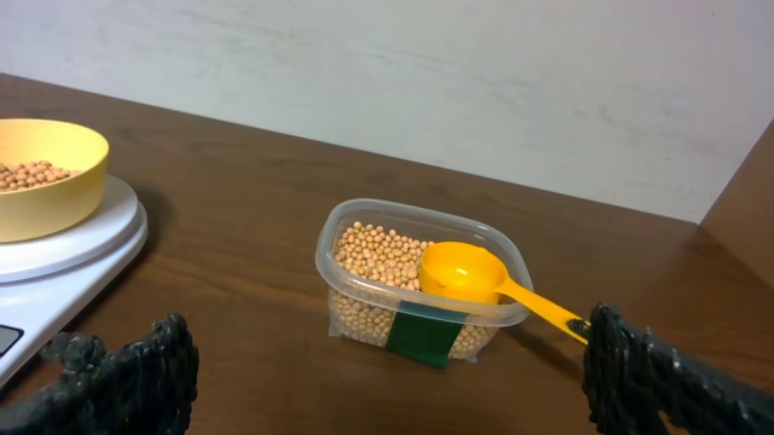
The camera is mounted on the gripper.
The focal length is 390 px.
With respect to the TCP, which is closer, the bowl at (41, 209) or the yellow scoop? Reply in plain English. Of the bowl at (41, 209) and the yellow scoop, the one the claw is nearest to is the yellow scoop.
Would you say the scale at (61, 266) is left or right of the gripper? Reply in plain English. Relative to my fingers, the scale is on my left.
